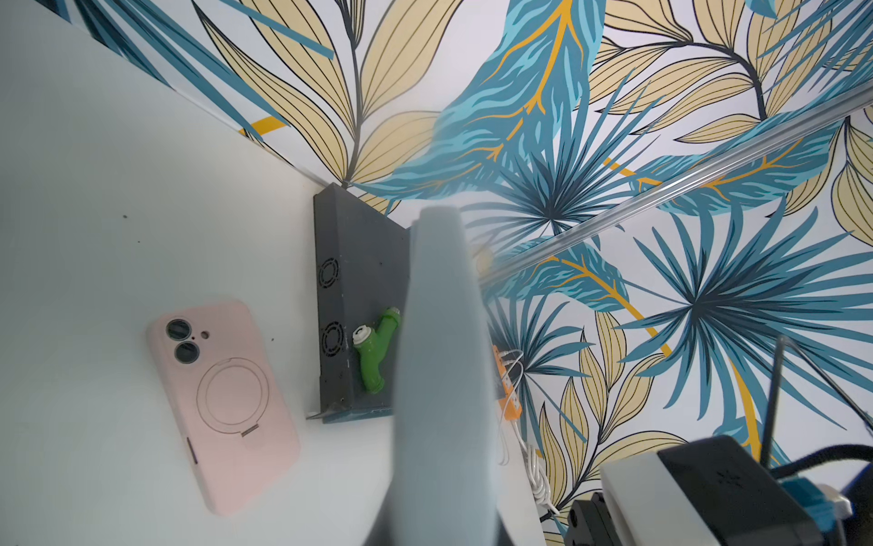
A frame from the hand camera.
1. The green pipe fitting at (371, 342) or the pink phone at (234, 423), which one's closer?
the pink phone
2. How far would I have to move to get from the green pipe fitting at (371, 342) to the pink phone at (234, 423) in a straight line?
about 13.4 centimeters
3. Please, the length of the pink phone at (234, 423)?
about 14.9 centimeters
